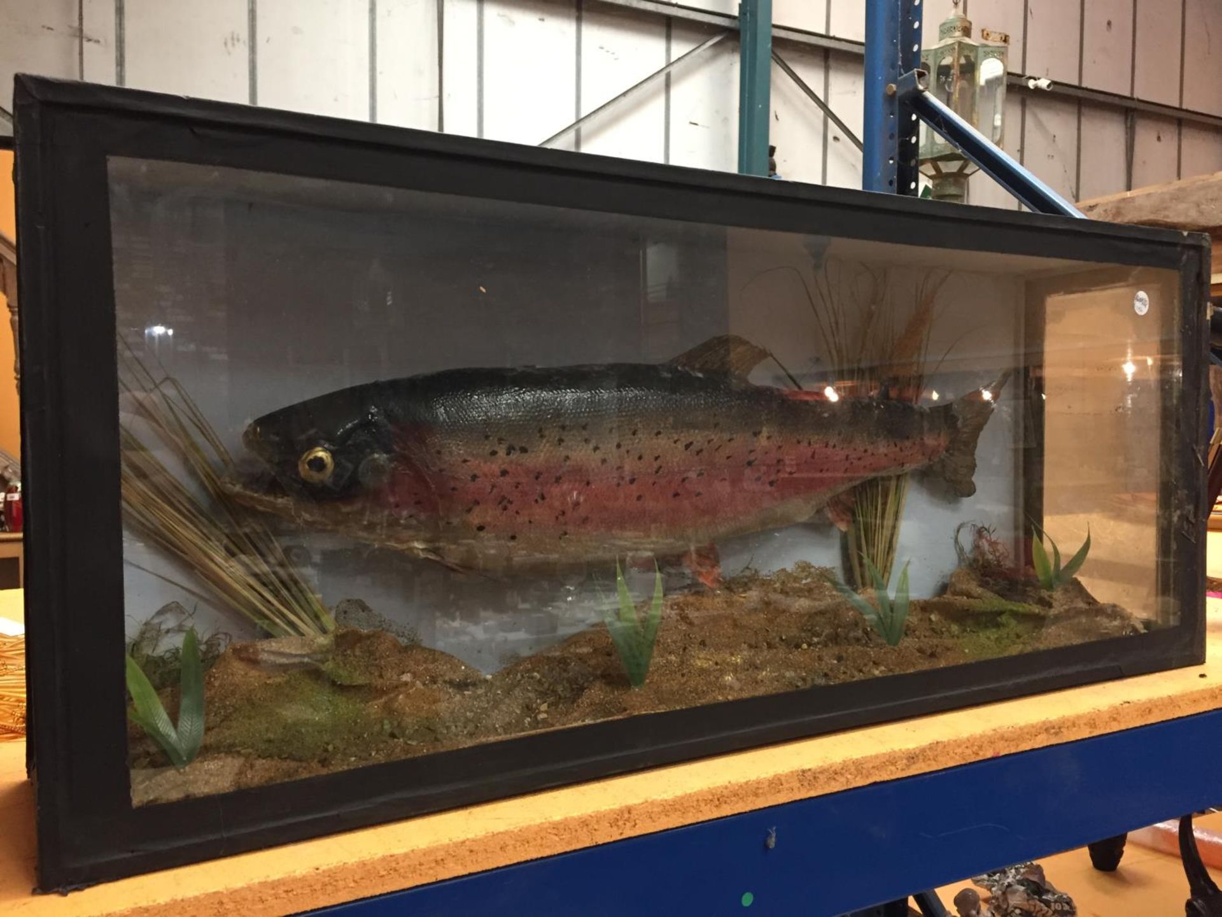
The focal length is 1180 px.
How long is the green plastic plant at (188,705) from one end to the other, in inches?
Approx. 3.5in
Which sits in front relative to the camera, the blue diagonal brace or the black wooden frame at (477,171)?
The black wooden frame
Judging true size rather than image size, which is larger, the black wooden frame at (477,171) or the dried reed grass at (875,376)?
The black wooden frame
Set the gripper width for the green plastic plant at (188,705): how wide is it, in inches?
Approx. 1.9in
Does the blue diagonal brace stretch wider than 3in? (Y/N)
N
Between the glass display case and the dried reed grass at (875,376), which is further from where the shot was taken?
The dried reed grass
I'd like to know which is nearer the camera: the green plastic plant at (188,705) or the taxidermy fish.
The green plastic plant
